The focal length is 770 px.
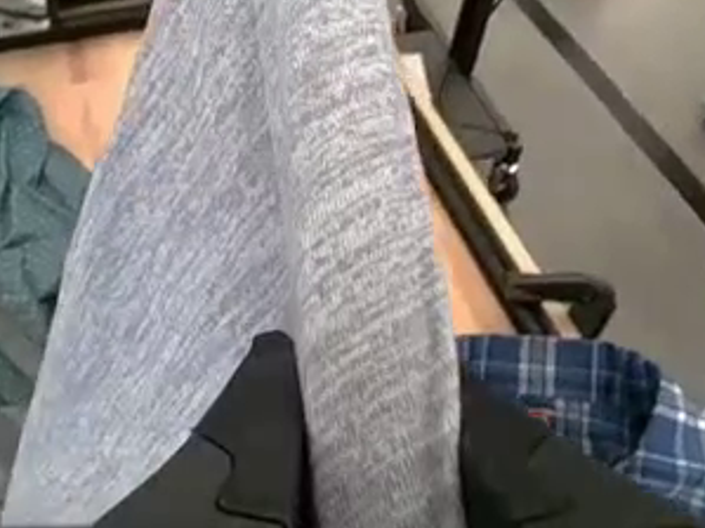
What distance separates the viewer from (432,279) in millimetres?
83

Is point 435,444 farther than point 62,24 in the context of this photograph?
No

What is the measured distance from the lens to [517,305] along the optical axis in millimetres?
594

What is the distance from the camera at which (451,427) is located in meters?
0.078

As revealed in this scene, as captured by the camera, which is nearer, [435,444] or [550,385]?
[435,444]

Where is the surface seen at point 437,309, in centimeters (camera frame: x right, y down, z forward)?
(0.9, 0.5, 8.3)

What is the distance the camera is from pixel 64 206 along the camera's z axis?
1.929 ft

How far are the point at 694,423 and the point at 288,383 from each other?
0.461 m

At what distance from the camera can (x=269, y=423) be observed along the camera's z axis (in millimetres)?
75

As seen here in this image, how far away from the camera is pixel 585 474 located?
0.069 m

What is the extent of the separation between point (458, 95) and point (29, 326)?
133.1cm

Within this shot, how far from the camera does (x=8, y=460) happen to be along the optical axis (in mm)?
447

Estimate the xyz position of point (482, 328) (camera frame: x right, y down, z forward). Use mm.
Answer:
(96, 48, 589)

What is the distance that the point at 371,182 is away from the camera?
0.084 m

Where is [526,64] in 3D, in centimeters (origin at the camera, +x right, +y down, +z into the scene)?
(44.2, -51.2, 200.1)

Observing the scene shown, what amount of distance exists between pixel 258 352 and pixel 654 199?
1809 mm

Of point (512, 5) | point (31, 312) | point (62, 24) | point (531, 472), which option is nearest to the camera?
point (531, 472)

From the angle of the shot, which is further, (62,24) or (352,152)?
(62,24)

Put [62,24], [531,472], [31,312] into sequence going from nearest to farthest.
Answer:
[531,472] < [31,312] < [62,24]

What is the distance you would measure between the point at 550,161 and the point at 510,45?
41.9cm

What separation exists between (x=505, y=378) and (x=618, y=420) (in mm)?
76

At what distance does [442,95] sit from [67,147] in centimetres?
115.4

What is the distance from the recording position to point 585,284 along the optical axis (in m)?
0.585
